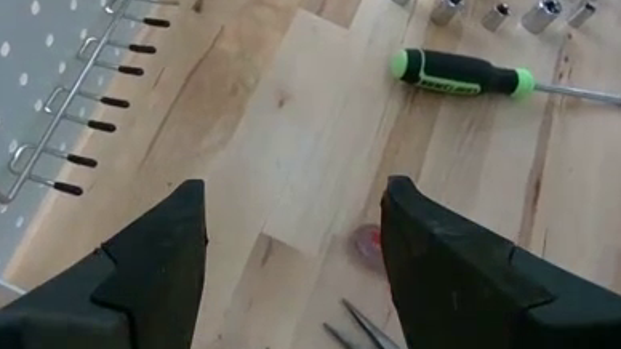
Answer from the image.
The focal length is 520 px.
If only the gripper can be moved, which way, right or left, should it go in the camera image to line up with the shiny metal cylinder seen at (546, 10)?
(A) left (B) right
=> B
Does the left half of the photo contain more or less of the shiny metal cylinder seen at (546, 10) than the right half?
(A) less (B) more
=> A
